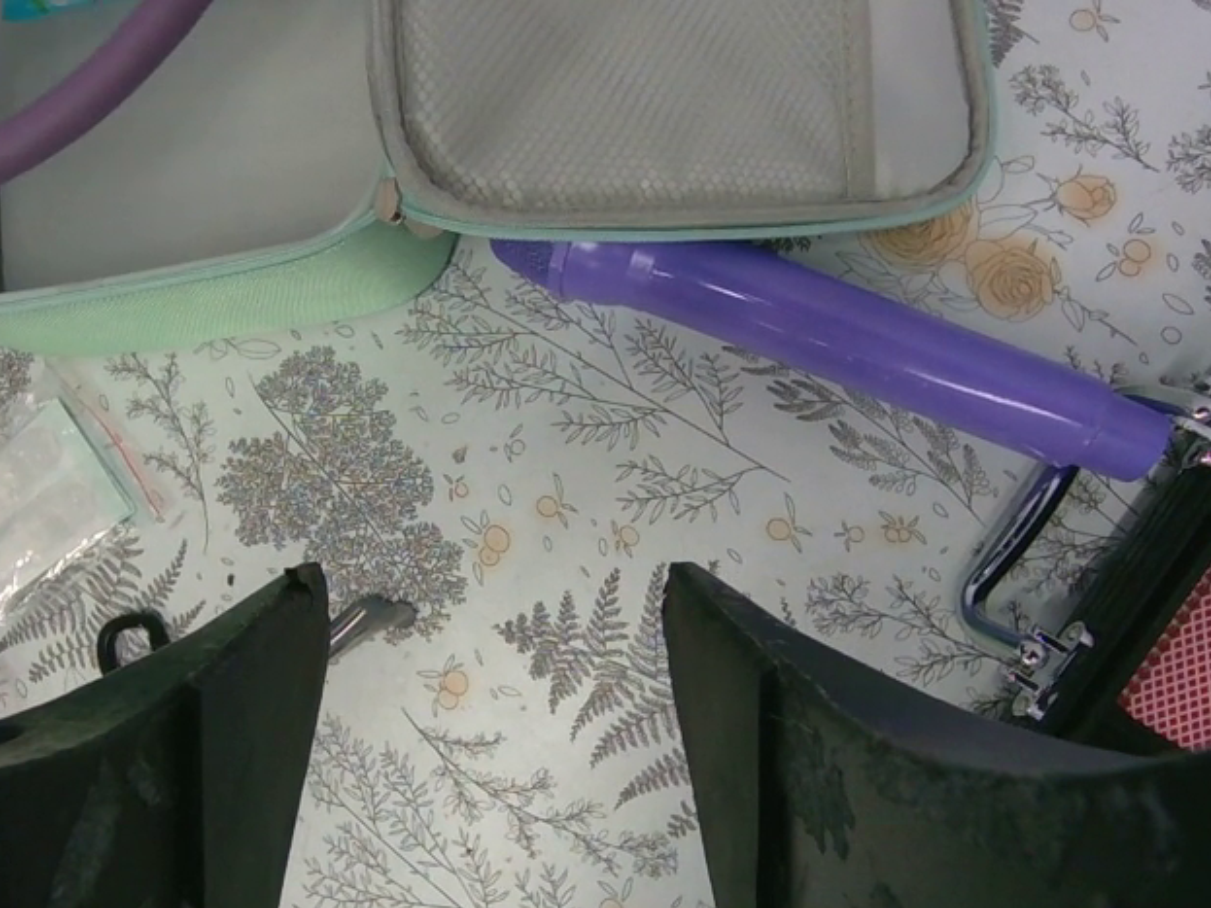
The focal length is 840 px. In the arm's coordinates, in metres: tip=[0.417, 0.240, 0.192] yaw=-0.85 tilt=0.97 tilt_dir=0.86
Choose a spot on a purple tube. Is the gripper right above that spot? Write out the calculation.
Purple tube: at (786, 312)
Where the gripper would land: (595, 558)
Gap right in the picture ≈ 0.070 m
Gap up in the picture ≈ 0.083 m
Picture right, in the arm's axes = (cos(yaw), sin(yaw)) = (cos(-0.85), sin(-0.85)) = (0.660, -0.751)
Picture up, in the arm's axes = (-sin(yaw), cos(yaw)) = (0.751, 0.660)
Move = gap right * picture right + gap up * picture up = 0.070 * (0.660, -0.751) + 0.083 * (0.751, 0.660) = (0.109, 0.002) m
Goal = tip + move = (0.417, 0.240) + (0.109, 0.002) = (0.526, 0.242) m
Length of the move = sqrt(0.109^2 + 0.002^2) = 0.109 m
Lined up (within 0.02 m)? 0.109 >= 0.02, so no
